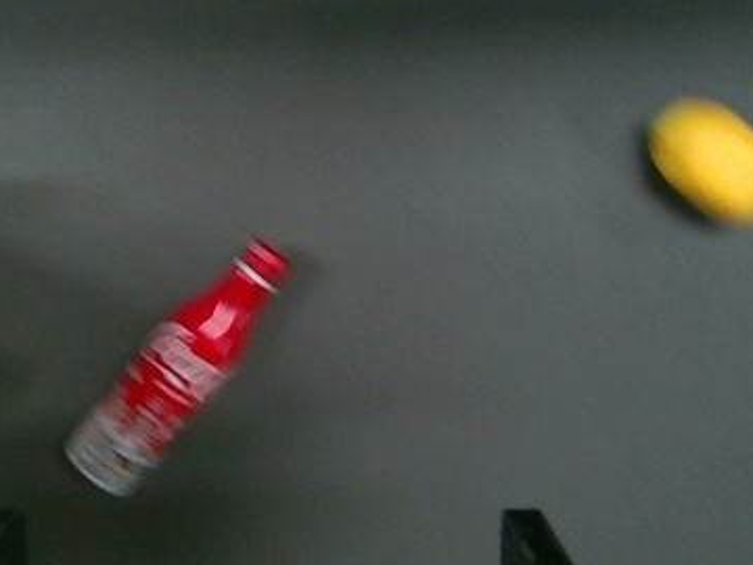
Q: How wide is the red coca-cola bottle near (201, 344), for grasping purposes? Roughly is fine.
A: 6 cm.
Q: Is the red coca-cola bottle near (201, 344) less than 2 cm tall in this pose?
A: Nope.
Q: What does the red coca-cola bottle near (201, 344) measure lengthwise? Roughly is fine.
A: 20 cm.
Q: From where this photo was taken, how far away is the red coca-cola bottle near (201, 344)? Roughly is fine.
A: 52 cm.
